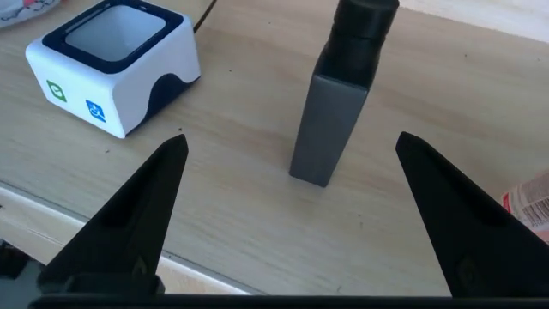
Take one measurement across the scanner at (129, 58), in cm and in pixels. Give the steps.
Actual size ≈ 13.5 cm
Endpoints: (54, 103), (190, 23)
Size in pixels = √((190 - 54)² + (103 - 23)²) = 158 px
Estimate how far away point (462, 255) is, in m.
0.080
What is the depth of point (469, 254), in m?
0.077
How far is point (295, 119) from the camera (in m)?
0.273
